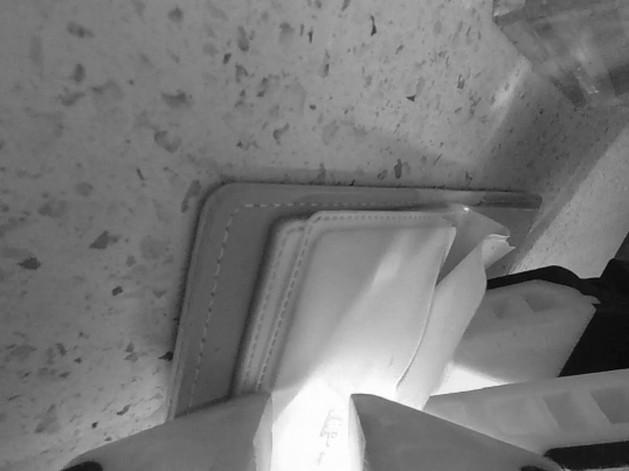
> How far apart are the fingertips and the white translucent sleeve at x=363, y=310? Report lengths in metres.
0.026 m away.
